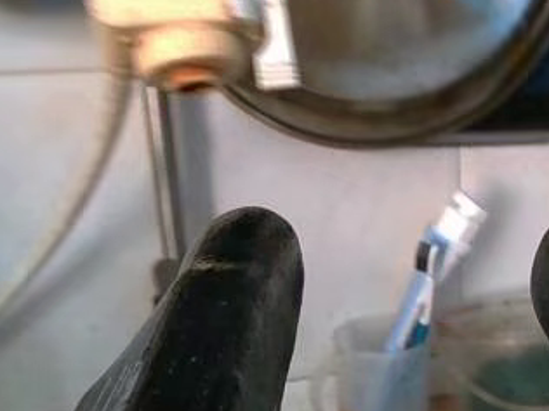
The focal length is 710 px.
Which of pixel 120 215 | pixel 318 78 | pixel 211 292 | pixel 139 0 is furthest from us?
pixel 120 215

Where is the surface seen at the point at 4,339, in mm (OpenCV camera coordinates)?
(-173, 86, 477)

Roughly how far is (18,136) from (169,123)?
0.307 feet

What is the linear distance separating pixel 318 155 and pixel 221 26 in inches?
9.25

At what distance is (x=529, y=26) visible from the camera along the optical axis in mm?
416

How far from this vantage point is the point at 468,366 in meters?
0.46

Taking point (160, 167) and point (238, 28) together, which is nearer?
point (238, 28)

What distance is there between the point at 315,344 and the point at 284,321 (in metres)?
0.44

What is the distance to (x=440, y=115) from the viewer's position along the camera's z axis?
45.1cm

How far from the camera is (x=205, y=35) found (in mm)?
271

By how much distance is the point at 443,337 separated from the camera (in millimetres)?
473

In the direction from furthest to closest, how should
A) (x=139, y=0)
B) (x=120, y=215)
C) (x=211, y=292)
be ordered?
(x=120, y=215)
(x=139, y=0)
(x=211, y=292)

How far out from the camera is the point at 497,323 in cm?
47.0

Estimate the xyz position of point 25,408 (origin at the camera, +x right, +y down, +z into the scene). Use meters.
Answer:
(-0.164, 0.135, 0.489)

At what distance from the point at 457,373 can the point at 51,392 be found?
27.3cm

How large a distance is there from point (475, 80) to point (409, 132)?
0.06 meters

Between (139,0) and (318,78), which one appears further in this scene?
(318,78)

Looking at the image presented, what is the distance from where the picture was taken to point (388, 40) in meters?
0.42

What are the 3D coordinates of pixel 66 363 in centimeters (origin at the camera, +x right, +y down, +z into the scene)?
(-13.7, 10.5, 48.8)

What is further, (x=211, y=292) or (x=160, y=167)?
(x=160, y=167)

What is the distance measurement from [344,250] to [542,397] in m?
0.17

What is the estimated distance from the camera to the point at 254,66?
285 millimetres

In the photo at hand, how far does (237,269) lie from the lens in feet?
0.28
